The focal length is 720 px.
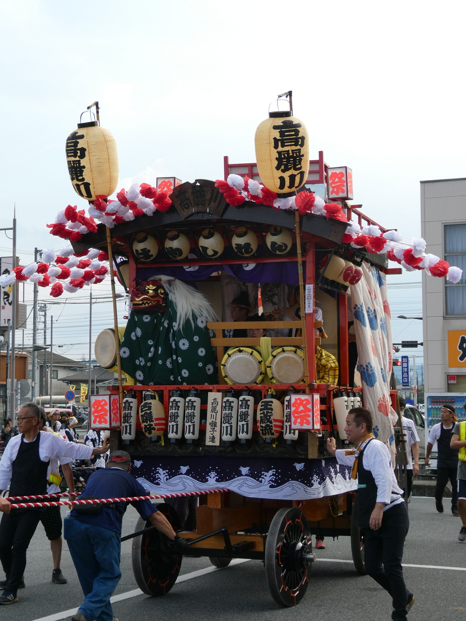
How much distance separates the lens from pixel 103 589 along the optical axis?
17.4 ft

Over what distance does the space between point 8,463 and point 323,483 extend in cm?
308

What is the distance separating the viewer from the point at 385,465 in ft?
18.4

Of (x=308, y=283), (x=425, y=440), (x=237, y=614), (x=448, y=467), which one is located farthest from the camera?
(x=425, y=440)

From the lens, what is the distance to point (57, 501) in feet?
22.6

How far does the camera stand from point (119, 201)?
7.52 metres

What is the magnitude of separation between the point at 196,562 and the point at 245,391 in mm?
2813

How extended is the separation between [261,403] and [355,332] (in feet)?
7.16

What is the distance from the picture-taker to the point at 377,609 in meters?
6.29

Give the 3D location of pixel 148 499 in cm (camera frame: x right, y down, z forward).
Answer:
(-68, 152, 579)

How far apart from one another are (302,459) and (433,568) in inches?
89.8

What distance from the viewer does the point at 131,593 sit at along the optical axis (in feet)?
22.9

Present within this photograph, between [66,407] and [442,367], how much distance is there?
1431 inches

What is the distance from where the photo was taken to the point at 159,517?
5.70 metres

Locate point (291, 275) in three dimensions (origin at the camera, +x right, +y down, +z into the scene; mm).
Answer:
(623, -374, 7676)

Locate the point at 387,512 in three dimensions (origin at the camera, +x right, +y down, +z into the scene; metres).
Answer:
(1.21, 1.57, 5.61)

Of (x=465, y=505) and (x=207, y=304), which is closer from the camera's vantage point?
(x=207, y=304)

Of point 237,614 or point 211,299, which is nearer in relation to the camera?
point 237,614

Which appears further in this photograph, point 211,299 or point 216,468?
point 211,299

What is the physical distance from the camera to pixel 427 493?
15.3m

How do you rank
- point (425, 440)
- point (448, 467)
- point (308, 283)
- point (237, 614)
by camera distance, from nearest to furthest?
point (237, 614) < point (308, 283) < point (448, 467) < point (425, 440)

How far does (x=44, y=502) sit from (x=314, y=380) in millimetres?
2757

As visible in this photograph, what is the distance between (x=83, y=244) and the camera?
7984 millimetres
